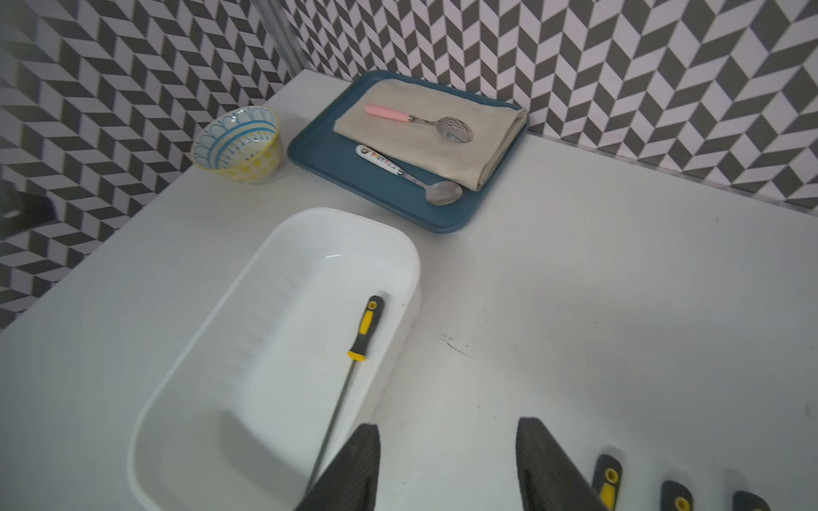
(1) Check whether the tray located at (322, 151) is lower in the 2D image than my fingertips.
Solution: no
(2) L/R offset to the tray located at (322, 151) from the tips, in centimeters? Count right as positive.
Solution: -15.5
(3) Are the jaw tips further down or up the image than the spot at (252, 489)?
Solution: up
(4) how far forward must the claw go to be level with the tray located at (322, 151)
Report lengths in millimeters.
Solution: 380
